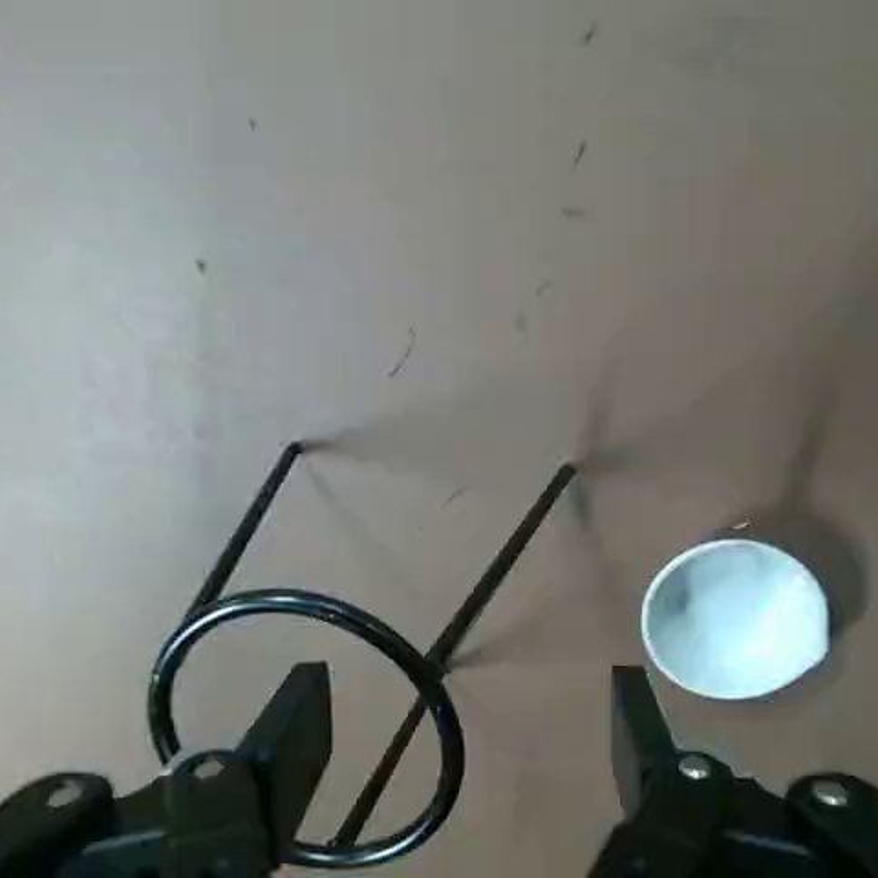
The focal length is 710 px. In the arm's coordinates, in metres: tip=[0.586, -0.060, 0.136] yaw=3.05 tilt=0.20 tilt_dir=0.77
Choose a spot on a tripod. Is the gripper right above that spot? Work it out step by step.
Tripod: pixel (319, 705)
Going straight down, the gripper lands at: (535, 494)
Error right in the image ≈ -0.026 m
Error up in the image ≈ 0.009 m (as if seen from straight overhead; perspective puts the point's pixel below the landing spot)
Image right, in the arm's axes = (cos(yaw), sin(yaw)) = (cos(3.05), sin(3.05)) = (-0.996, 0.091)
Image up, in the arm's axes = (-sin(yaw), cos(yaw)) = (-0.091, -0.996)
Move = error right · image right + error up · image up = -0.026 · (-0.996, 0.091) + 0.009 · (-0.091, -0.996) = (0.025, -0.011) m
Target = tip + move = (0.586, -0.060) + (0.025, -0.011) = (0.611, -0.071) m
Distance to move = √(0.025² + (-0.011)²) = 0.027 m
Lined up (within 0.02 m)? 0.027 ≥ 0.02, so no
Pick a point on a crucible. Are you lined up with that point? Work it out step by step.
Crucible: pixel (738, 617)
Going straight down, the gripper lands at: (535, 494)
Error right in the image ≈ 0.079 m
Error up in the image ≈ -0.045 m
Image right, in the arm's axes = (cos(yaw), sin(yaw)) = (cos(3.05), sin(3.05)) = (-0.996, 0.091)
Image up, in the arm's axes = (-sin(yaw), cos(yaw)) = (-0.091, -0.996)
Move = error right · image right + error up · image up = 0.079 · (-0.996, 0.091) + (-0.045) · (-0.091, -0.996) = (-0.075, 0.052) m
Target = tip + move = (0.586, -0.060) + (-0.075, 0.052) = (0.511, -0.008) m
Distance to move = √((-0.075)² + 0.052²) = 0.091 m
Lined up (within 0.02 m)? 0.091 ≥ 0.02, so no
